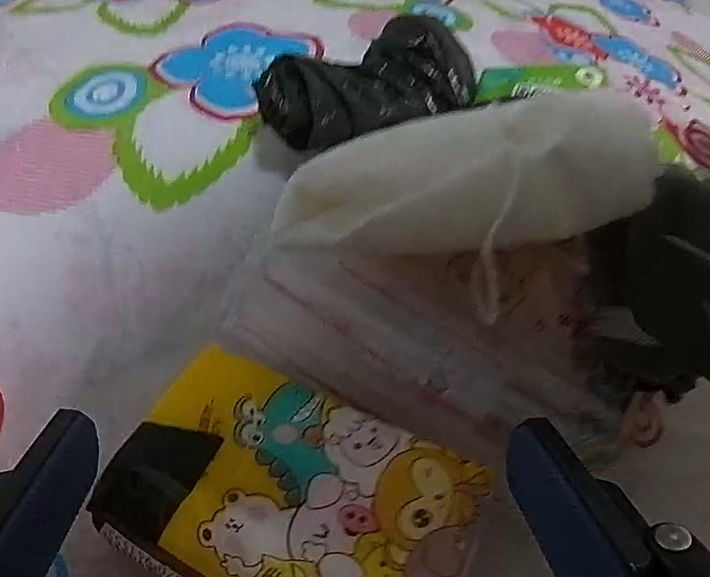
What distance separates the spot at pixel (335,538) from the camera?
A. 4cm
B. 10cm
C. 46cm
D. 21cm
B.
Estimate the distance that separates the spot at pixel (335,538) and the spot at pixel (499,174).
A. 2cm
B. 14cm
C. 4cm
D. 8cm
D.
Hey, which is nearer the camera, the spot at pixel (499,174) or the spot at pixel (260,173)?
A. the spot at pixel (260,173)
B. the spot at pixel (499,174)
B.
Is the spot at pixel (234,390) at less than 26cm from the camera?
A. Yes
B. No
A.
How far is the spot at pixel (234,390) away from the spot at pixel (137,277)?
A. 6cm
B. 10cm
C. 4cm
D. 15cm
A.
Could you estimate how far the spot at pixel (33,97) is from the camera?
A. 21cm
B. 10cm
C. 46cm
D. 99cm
A.
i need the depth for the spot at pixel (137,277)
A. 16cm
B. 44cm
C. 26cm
A.
